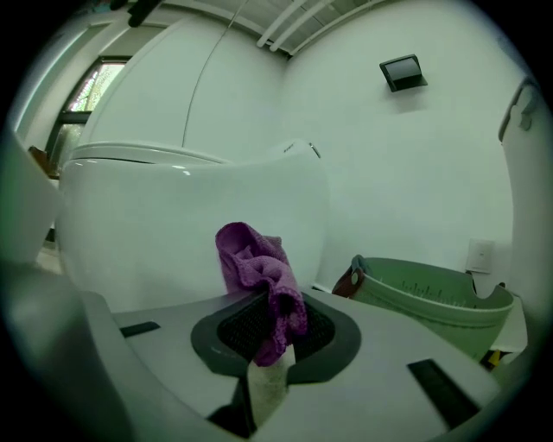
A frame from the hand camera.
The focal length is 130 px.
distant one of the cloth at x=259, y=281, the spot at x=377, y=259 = The spot at x=377, y=259.
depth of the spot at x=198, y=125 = 75.2 cm.
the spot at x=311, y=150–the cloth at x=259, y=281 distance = 31.1 cm.
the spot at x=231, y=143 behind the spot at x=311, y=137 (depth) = 22.3 cm.
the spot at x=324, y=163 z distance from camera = 60.9 cm.
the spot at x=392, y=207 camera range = 35.2 cm.
